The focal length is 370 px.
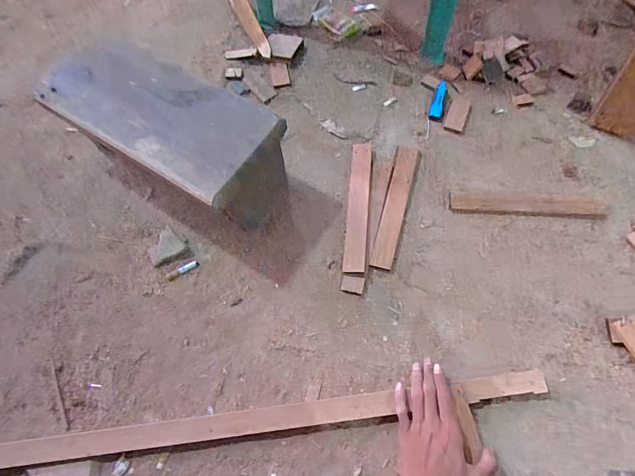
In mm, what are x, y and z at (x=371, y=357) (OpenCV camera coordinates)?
(81, 179, 545)

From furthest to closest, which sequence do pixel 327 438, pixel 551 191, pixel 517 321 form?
pixel 551 191
pixel 517 321
pixel 327 438

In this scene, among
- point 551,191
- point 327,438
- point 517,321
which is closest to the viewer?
point 327,438

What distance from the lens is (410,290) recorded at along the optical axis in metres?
0.581

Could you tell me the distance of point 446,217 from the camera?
63.4 cm

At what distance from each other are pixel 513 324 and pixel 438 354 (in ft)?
0.421

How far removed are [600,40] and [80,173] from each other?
3.628 ft

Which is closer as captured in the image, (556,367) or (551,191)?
(556,367)

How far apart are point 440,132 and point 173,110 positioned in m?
0.480

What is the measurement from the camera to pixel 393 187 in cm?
64.7

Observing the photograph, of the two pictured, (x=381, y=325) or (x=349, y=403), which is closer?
(x=349, y=403)

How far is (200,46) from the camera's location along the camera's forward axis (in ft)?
2.679

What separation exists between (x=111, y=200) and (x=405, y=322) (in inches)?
22.15

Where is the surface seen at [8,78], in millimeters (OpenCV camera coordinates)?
(-671, -346, 795)

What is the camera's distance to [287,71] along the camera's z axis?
77.3cm

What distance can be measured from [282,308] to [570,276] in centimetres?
46.3

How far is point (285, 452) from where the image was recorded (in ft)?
1.621

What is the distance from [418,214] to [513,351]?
0.837 ft

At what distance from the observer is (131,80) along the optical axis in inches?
22.41

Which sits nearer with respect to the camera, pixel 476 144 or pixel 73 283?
pixel 73 283

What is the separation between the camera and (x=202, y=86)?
55.2 centimetres

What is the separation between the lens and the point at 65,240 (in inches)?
25.71

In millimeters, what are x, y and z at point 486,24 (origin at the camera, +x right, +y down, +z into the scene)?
(384, -485, 831)
